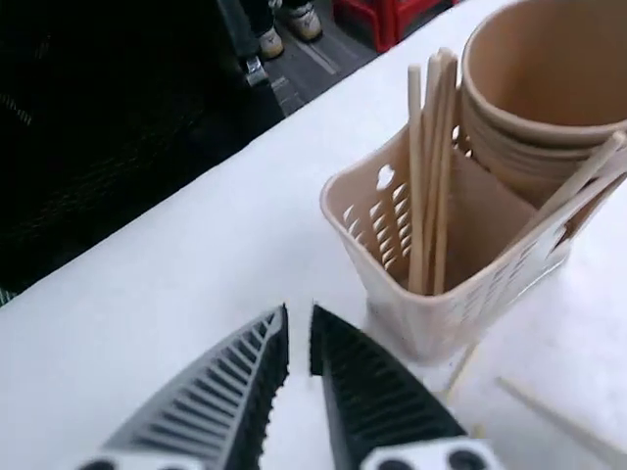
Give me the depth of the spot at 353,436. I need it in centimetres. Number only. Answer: 8.3
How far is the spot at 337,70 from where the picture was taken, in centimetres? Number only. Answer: 140.5
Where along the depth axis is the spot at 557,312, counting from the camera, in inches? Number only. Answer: 11.8
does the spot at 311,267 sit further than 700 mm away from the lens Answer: no
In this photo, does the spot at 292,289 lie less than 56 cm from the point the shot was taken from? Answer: yes
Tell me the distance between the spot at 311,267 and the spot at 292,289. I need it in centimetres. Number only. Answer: 2.3
